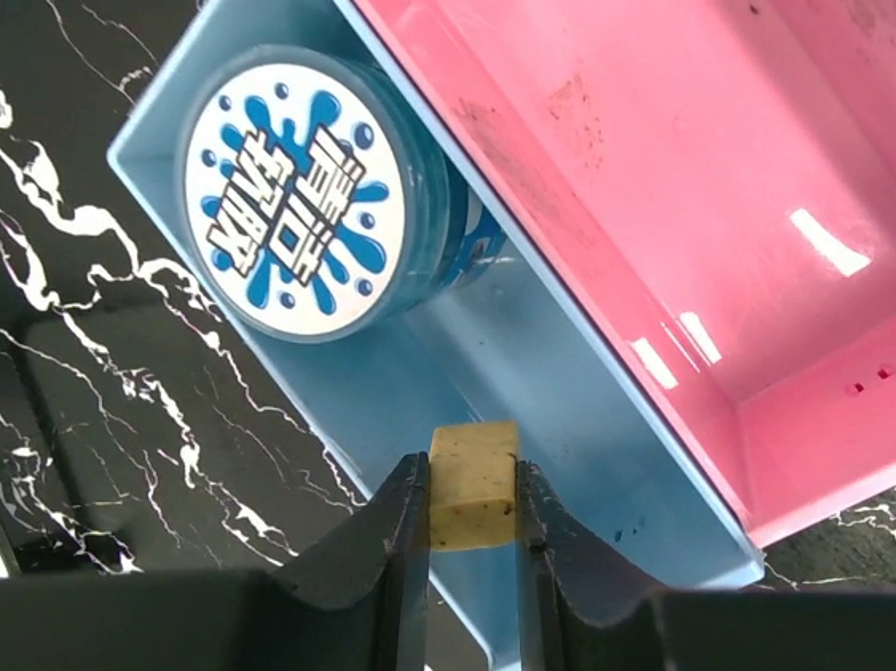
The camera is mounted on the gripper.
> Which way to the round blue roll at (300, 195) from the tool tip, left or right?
Left, no doubt.
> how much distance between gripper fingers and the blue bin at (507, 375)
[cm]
Around 6.5 cm to the blue bin at (507, 375).
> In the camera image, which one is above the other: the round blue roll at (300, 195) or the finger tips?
In the camera image, the round blue roll at (300, 195) is above the finger tips.
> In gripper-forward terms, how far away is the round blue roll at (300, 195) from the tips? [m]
About 0.038 m along the axis.
